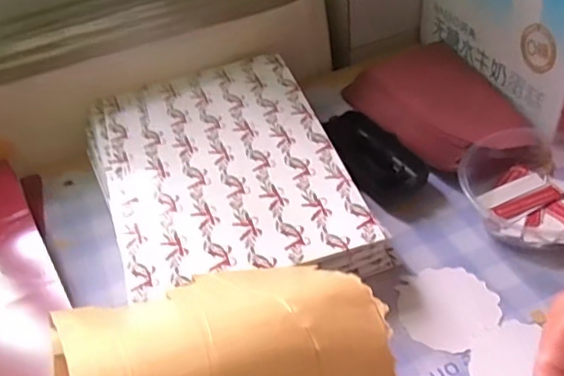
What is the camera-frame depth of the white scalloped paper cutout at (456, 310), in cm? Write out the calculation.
Edge pixels: (397, 312), (502, 312)
Real size across the view ≈ 7.5 cm
Apparent size = 502 - 397 = 105 px
Focal length ≈ 540 px
Distance from the camera = focal length * real size / apparent size = 540 * 7.5 / 105 = 38.6 cm
